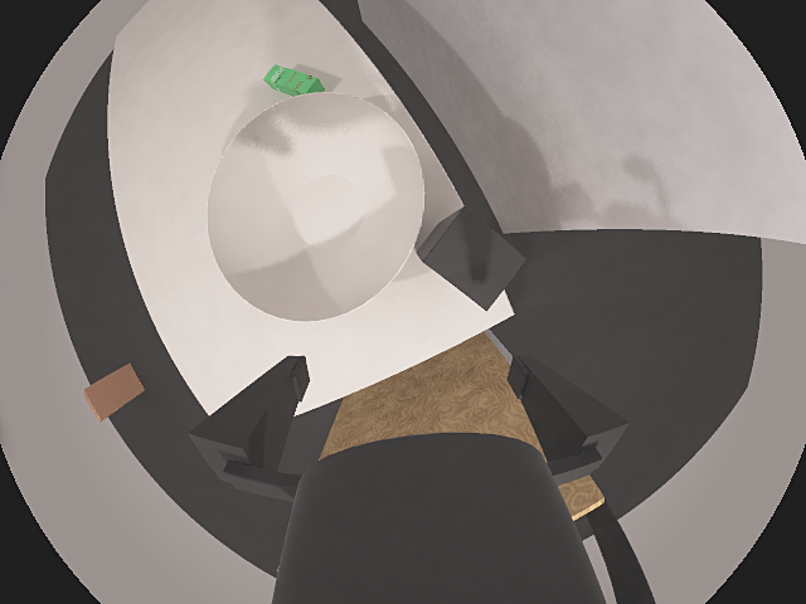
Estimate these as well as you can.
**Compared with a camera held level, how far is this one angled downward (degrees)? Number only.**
77

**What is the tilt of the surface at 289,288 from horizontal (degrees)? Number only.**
53

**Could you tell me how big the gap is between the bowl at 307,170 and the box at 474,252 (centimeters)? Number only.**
0.8

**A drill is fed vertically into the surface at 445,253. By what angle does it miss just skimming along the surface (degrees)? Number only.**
90

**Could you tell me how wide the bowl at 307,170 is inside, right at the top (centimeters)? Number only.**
24.3

